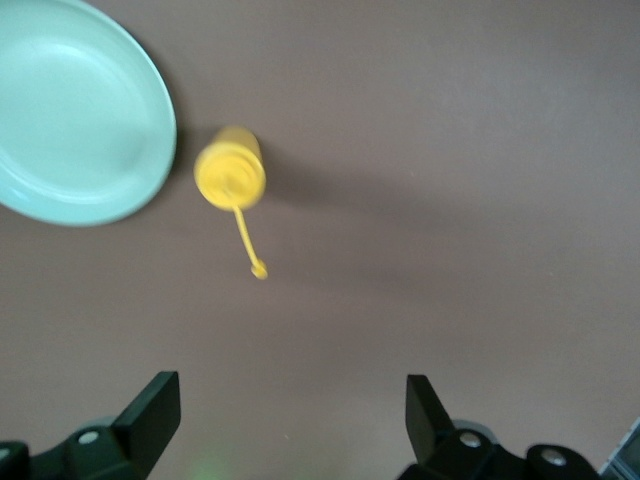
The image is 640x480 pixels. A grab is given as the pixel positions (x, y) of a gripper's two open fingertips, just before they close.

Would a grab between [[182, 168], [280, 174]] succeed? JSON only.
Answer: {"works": true}

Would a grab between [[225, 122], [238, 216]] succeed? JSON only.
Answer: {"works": false, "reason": "slips"}

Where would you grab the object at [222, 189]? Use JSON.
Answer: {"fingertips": [[190, 179], [273, 173]]}

